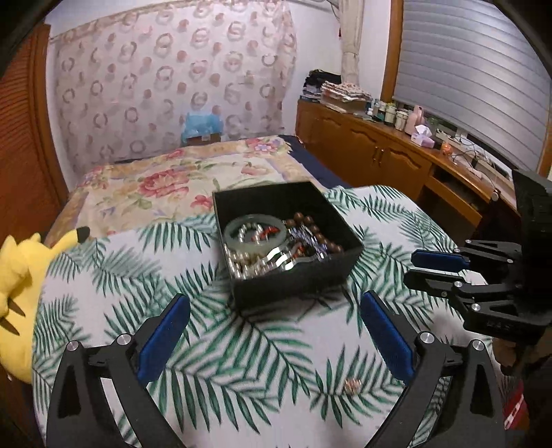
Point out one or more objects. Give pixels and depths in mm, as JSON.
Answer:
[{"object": "cloth", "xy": [242, 345], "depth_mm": 171}]

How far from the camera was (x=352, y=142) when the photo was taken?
144.5 cm

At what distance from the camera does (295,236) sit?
23.4cm

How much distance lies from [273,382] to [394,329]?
0.124m

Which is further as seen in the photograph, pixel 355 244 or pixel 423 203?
pixel 423 203

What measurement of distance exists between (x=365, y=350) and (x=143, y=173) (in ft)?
4.033

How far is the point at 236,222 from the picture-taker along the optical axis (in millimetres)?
260

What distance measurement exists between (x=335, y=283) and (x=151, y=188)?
0.958 metres

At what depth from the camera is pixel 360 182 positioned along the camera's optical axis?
1.494m

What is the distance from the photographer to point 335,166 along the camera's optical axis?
1.713 m

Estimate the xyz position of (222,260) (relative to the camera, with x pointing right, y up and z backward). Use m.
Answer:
(-0.062, -0.030, -0.240)

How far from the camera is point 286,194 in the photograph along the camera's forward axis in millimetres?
272

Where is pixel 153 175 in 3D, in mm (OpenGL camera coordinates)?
(-647, 313, -957)

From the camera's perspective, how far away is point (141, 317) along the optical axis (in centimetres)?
17.4

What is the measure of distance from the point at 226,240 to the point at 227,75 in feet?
6.348

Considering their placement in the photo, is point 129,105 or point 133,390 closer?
point 133,390

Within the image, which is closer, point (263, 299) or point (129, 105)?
point (263, 299)

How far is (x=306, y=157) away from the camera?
1209 mm
